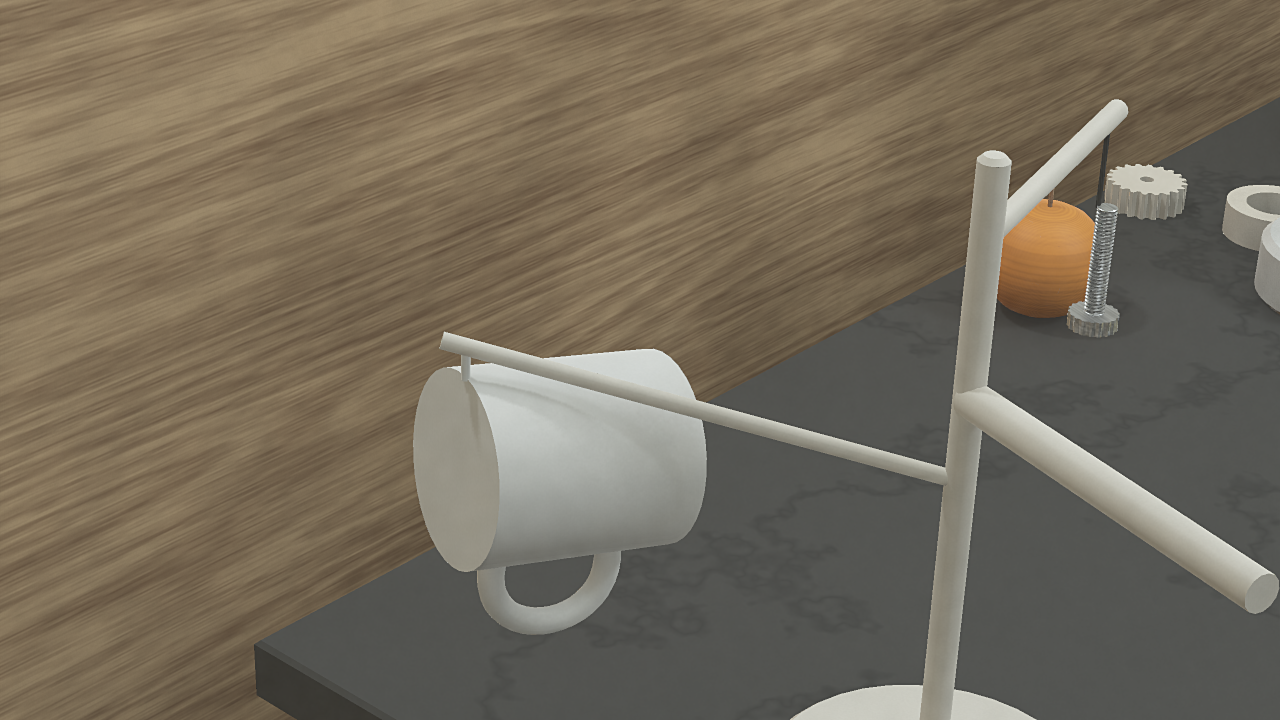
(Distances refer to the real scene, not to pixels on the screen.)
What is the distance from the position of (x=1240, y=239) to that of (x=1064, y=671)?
1.504 ft

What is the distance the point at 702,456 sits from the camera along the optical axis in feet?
2.741

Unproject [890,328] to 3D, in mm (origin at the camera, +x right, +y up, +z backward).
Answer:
(130, 16, -1252)

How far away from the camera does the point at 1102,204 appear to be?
0.885 m

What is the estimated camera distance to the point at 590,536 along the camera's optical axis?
0.828 metres

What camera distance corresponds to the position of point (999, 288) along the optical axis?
125.0 centimetres

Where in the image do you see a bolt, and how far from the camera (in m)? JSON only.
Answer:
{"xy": [1094, 307], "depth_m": 0.899}

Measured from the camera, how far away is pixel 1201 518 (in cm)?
108.9

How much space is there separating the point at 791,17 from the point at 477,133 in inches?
10.54

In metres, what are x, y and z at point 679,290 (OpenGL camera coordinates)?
(0.024, 0.042, -1.445)

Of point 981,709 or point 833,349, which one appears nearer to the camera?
point 981,709

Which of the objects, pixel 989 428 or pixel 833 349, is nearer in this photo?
pixel 989 428

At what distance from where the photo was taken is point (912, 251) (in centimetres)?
164.0

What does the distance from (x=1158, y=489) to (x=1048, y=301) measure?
160mm

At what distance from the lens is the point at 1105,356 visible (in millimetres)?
1230

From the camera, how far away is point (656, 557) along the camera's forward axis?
3.429ft

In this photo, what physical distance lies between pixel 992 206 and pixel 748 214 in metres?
0.701

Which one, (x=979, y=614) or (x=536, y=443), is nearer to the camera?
(x=536, y=443)
